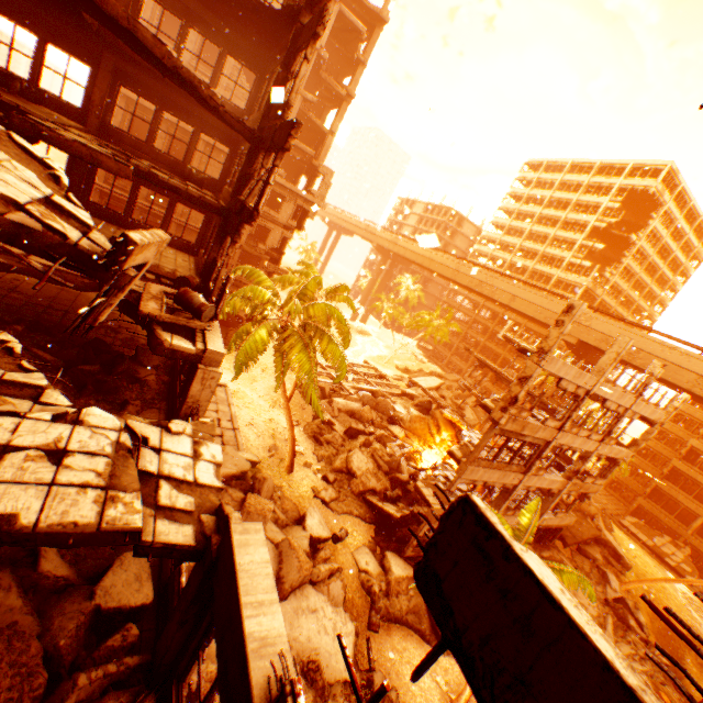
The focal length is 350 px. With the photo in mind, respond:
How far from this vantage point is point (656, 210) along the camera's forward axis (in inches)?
2137

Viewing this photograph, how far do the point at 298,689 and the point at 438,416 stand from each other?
3269cm

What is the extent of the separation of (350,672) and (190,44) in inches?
1262

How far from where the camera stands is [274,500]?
17703 millimetres

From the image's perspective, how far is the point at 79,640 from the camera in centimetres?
481

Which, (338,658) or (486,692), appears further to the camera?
(338,658)

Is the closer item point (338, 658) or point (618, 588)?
point (338, 658)

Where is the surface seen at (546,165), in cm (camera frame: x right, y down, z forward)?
(3517, -3359, 6341)

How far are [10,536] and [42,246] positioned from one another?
3.09 metres

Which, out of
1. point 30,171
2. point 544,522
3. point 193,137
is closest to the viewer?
point 30,171

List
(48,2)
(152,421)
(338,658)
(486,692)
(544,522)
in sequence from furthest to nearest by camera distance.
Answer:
1. (544,522)
2. (338,658)
3. (48,2)
4. (152,421)
5. (486,692)

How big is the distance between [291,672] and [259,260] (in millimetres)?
40878

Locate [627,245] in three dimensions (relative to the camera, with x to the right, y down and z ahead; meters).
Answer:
(44.11, -16.93, 56.12)

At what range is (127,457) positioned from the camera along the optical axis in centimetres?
496

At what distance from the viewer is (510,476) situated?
18.3m

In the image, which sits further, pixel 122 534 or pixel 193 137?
pixel 193 137

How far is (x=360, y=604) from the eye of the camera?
52.2ft

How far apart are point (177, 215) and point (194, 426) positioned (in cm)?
2531

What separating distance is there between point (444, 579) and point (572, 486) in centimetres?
2523

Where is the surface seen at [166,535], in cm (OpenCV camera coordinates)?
(-236, 235, 449)

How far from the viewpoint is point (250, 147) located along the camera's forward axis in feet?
36.8

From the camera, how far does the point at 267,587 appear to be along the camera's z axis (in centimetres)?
403

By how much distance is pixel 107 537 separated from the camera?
13.2ft
